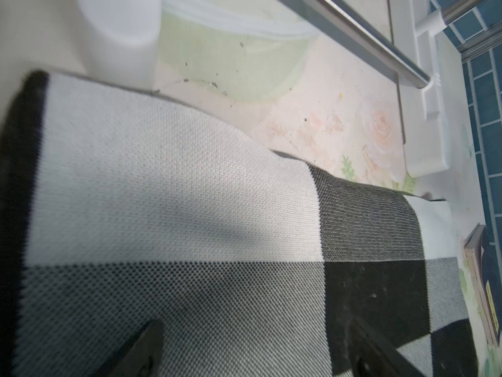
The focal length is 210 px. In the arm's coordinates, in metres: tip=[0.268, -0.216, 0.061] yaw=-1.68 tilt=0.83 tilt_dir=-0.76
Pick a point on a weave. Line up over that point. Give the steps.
Weave: at (171, 195)
Going straight down, the gripper lands at: (228, 306)
Error right in the picture ≈ -0.034 m
Error up in the picture ≈ 0.056 m
Picture right, in the arm's axes = (cos(yaw), sin(yaw)) = (cos(-1.68), sin(-1.68)) = (-0.109, -0.994)
Picture up, in the arm's axes = (-sin(yaw), cos(yaw)) = (0.994, -0.109)
Move = error right · picture right + error up · picture up = -0.034 · (-0.109, -0.994) + 0.056 · (0.994, -0.109) = (0.059, 0.028) m
Target = tip + move = (0.268, -0.216) + (0.059, 0.028) = (0.327, -0.188) m
Length of the move = √(0.059² + 0.028²) = 0.065 m
Lined up to begin with (within 0.02 m)? 0.065 ≥ 0.02, so no
